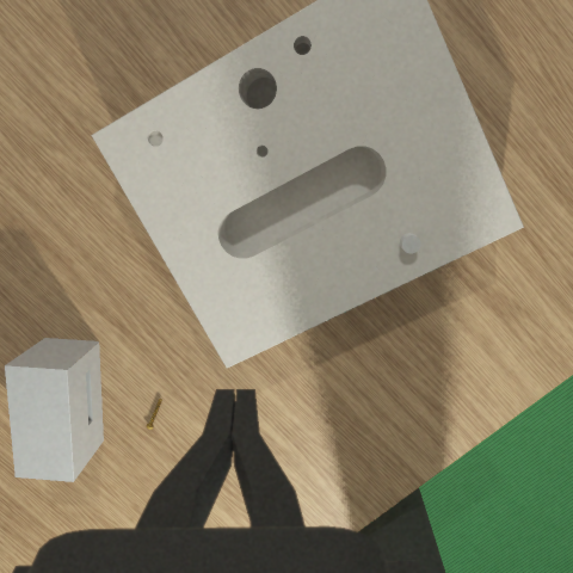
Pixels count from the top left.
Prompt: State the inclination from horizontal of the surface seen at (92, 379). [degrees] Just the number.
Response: 86

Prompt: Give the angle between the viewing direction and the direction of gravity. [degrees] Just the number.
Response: 15

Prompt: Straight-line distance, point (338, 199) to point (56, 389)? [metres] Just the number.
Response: 0.22

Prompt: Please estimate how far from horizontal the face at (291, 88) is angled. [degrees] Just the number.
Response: 0

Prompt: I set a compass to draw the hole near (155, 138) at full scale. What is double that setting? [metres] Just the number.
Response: 0.01

